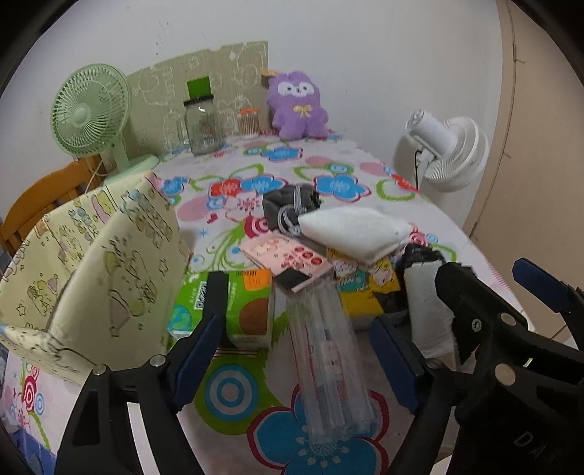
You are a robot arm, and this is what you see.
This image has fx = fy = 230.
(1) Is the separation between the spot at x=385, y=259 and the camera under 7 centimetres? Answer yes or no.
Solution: No.
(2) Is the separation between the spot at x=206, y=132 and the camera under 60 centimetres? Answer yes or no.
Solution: Yes.
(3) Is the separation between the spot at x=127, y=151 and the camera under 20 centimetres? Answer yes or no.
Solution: No.
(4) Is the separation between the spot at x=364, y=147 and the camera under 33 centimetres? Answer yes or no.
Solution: No.
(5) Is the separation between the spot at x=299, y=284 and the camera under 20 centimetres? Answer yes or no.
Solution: Yes.
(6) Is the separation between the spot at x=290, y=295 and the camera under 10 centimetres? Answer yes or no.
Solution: No.
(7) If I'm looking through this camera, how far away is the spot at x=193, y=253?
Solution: 21.7 centimetres.
